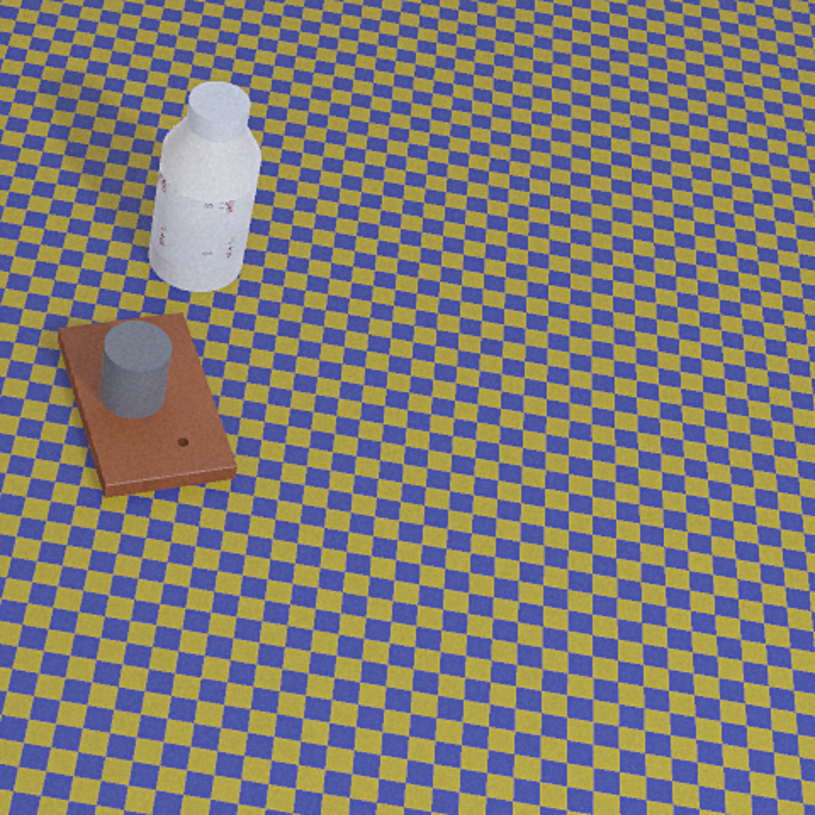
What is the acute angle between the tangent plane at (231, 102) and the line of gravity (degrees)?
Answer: ~90 deg
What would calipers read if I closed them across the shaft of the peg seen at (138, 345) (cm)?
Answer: ~3.2 centimetres
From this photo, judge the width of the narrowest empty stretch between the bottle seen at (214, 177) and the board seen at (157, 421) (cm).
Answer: ~2.4 centimetres
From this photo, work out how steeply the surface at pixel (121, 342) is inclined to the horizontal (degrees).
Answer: ~0 deg
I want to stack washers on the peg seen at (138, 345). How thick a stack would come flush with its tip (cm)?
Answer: ~3.5 centimetres
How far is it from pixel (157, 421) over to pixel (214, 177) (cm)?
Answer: ~12.3 centimetres
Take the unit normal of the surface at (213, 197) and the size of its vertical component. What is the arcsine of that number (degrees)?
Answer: ~0 deg
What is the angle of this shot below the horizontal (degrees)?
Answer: ~48 deg
